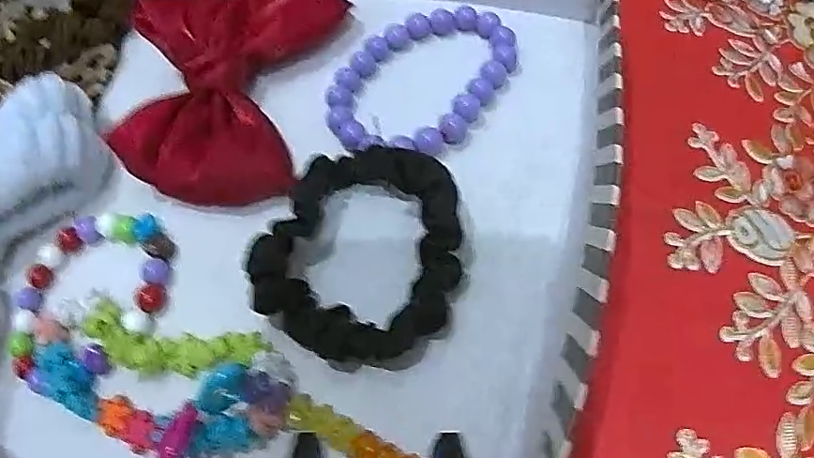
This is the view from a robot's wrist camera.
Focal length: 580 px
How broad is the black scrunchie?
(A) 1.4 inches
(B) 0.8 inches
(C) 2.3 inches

(C) 2.3 inches

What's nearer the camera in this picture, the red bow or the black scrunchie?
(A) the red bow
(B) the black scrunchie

(B) the black scrunchie

